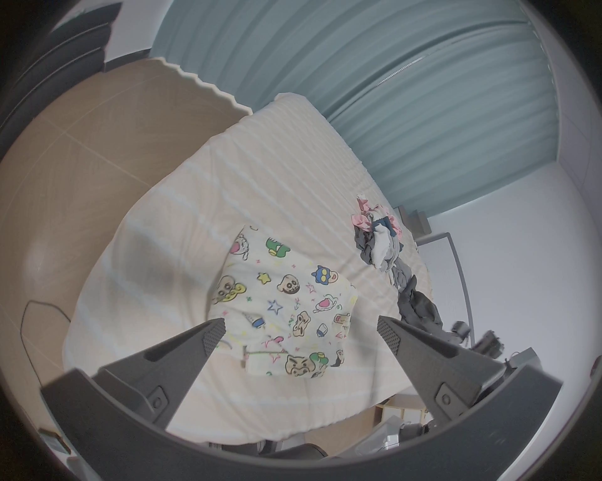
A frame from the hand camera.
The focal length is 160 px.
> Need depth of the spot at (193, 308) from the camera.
Approximately 7.6 in.
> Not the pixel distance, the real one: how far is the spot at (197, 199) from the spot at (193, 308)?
Approximately 7.1 in.
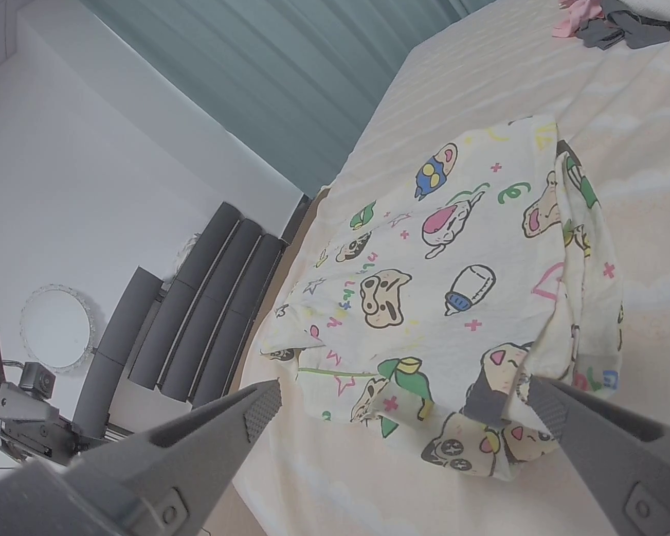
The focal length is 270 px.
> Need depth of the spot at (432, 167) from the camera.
Approximately 8.3 in.
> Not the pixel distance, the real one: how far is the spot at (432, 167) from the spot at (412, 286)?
Approximately 4.4 in.
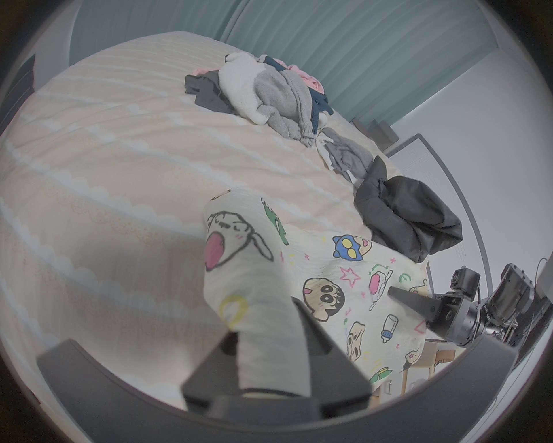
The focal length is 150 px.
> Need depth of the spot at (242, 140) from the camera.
Approximately 8.9 in.
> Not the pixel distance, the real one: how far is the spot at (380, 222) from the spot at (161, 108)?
Approximately 19.4 in.
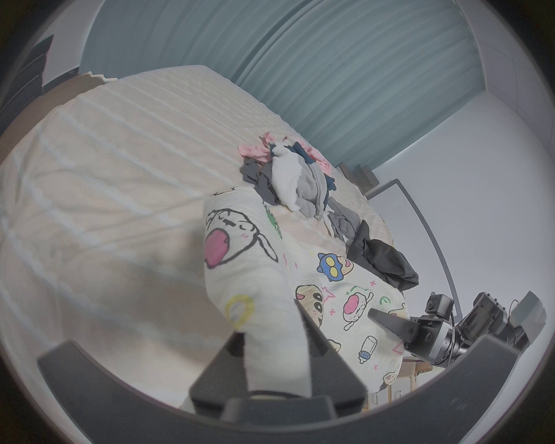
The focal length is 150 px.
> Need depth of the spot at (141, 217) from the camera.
Approximately 6.5 in.
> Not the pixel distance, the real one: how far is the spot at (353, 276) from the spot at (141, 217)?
Approximately 13.4 in.
